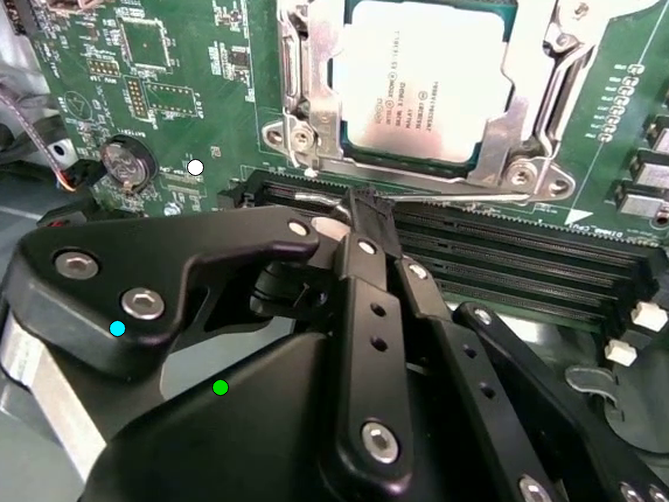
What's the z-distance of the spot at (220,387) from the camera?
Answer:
The spot at (220,387) appears at a camera distance of 6.9cm.
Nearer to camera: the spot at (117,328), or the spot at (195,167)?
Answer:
In this photo, of the spot at (117,328) and the spot at (195,167), the one closer to the camera is the spot at (117,328).
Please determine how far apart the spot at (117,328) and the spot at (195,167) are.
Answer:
Going straight from the spot at (117,328) to the spot at (195,167) covers 12.7cm.
